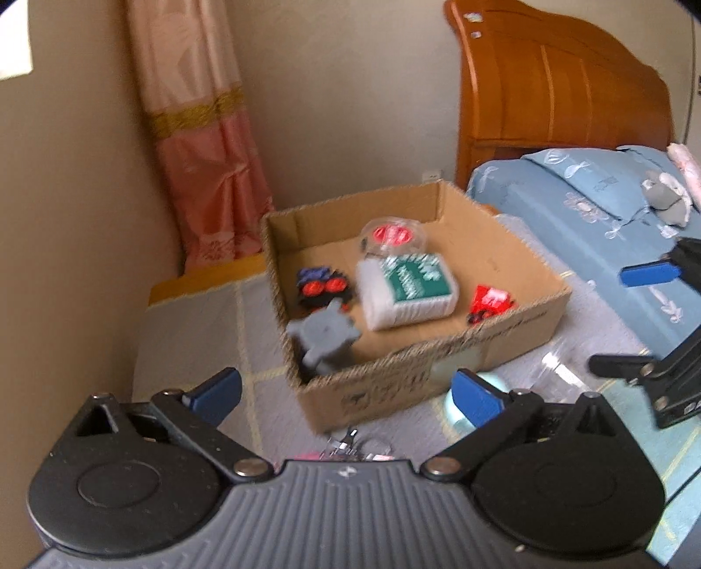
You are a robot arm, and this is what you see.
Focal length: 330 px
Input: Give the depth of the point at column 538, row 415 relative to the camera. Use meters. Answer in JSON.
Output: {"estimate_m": 0.078}
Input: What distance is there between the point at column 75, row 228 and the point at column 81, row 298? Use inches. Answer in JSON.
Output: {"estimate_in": 3.7}
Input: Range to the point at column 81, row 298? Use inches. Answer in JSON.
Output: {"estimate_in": 11.8}
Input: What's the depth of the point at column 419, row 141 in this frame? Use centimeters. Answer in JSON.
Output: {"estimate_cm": 107.8}
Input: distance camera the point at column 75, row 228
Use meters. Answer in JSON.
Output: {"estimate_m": 0.305}
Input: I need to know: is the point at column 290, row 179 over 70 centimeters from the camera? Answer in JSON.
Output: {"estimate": true}
